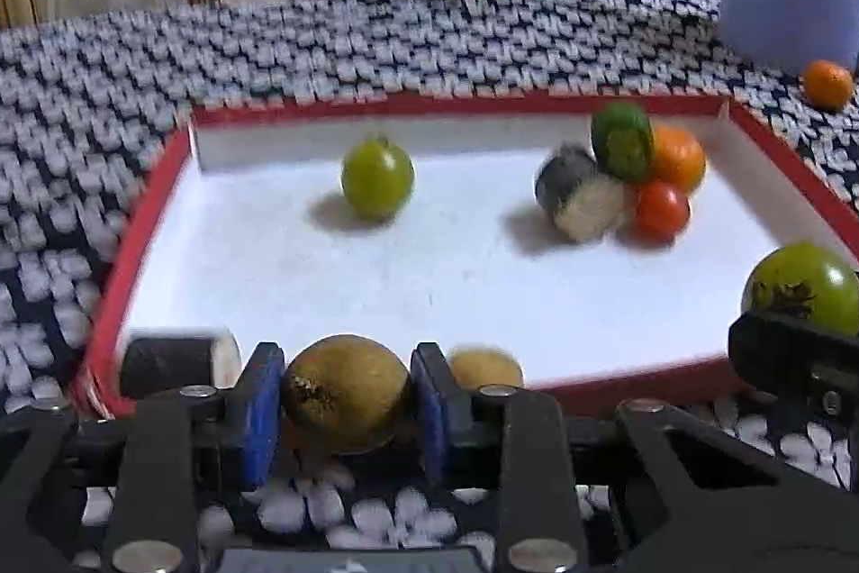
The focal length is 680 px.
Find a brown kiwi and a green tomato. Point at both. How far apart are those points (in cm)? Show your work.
Brown kiwi: pixel (347, 392), depth ≈ 13.6 cm
Green tomato: pixel (376, 177), depth ≈ 30.8 cm
Offset in the image plane ≈ 5.1 cm
Depth offset = 30.8 - 13.6 = 17.2 cm
Total distance = √(offset in the image plane² + depth offset²) = √(5.1² + 17.2²) = 17.9 cm
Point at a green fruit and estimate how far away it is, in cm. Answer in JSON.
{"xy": [621, 141], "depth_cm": 28.7}
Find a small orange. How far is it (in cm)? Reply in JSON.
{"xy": [828, 86], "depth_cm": 41.9}
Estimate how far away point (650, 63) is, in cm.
49.7
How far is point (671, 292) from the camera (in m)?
0.265
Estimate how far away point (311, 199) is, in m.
0.337
